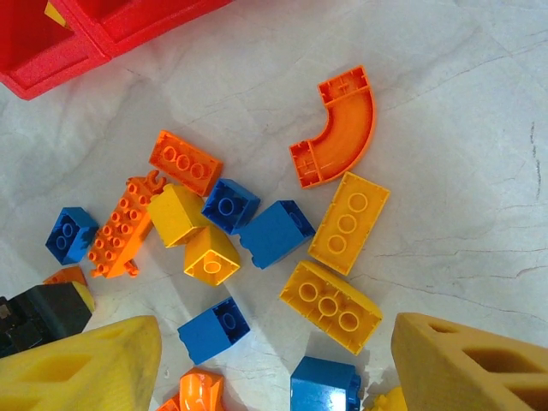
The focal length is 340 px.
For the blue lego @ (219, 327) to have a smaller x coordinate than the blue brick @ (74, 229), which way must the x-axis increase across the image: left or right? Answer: left
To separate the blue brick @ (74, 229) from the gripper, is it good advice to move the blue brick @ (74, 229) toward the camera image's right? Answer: no
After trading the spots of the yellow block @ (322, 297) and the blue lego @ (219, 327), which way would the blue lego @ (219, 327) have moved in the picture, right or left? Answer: right
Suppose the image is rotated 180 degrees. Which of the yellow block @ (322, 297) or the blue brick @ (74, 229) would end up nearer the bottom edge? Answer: the blue brick
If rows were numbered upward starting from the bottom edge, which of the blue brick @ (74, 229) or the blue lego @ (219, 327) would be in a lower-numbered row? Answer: the blue lego
